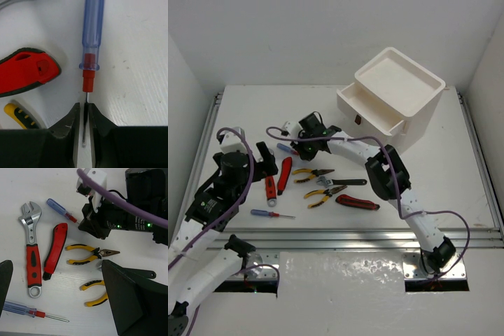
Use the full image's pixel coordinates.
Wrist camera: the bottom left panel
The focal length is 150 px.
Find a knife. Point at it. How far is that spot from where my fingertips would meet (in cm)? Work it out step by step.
Where the fingertips would meet: at (56, 262), depth ≈ 14.9 cm
Knife: at (56, 248), depth ≈ 38.3 cm
Ahead = object depth − fingertip depth = 38.3 − 14.9 = 23.4 cm
Right of the fingertips ≈ -1.1 cm
Down from the fingertips ≈ -1.0 cm
Total distance = √(ahead² + right² + down²) = √(23.4² + (-1.1)² + (-1.0)²) = 23.4 cm
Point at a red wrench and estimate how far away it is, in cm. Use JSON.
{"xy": [32, 252], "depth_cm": 37.2}
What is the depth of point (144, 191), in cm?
23.8
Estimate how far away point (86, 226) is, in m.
0.39
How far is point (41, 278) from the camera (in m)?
0.37
